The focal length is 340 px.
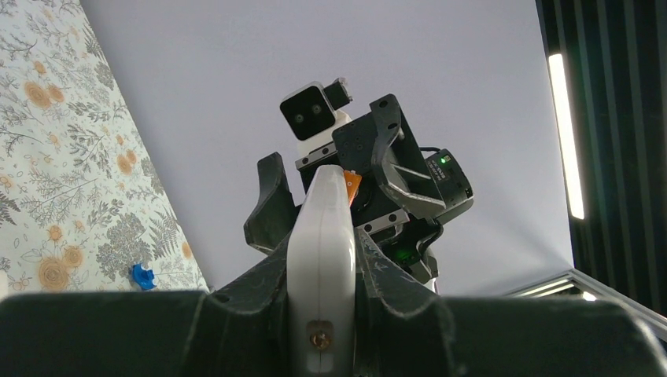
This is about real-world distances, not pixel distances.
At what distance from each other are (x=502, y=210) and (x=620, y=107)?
1.70 metres

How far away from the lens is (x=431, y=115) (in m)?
0.81

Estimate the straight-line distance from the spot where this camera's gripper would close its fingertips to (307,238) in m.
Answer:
0.07

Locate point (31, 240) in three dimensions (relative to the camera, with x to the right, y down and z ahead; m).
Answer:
(-0.362, 0.058, 0.399)

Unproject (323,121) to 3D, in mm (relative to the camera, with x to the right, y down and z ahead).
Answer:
(-10, -65, 310)

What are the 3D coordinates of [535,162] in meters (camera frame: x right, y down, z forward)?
(0.505, -0.074, 0.847)

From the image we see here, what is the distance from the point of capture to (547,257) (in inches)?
36.00

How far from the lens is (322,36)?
756 mm

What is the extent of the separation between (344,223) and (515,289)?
101.4 centimetres

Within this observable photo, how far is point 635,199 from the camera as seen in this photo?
2.07 metres

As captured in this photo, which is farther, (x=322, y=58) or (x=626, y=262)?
(x=626, y=262)

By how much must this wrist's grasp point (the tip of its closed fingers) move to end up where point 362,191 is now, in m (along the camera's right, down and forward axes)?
(0.024, -0.019, 0.123)

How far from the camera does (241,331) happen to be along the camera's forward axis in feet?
0.15

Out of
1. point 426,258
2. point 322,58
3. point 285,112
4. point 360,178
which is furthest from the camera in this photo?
point 322,58

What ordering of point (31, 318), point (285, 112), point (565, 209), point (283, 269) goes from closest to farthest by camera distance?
point (31, 318)
point (283, 269)
point (285, 112)
point (565, 209)

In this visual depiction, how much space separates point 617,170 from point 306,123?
2504 millimetres

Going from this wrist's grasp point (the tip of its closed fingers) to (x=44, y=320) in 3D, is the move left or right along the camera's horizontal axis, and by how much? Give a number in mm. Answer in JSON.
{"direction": "left", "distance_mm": 26}

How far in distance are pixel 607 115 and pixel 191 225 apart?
2451 mm

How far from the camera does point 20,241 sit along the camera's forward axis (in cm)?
38.4

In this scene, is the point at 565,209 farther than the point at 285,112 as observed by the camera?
Yes

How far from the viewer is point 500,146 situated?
0.83m

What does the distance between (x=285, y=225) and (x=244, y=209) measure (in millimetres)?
616

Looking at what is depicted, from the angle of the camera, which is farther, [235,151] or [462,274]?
[462,274]

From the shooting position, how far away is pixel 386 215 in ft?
0.83

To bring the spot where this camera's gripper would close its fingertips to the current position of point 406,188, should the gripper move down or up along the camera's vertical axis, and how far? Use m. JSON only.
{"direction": "up", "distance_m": 0.021}

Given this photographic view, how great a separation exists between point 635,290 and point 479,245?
2273mm

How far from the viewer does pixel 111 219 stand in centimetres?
55.3
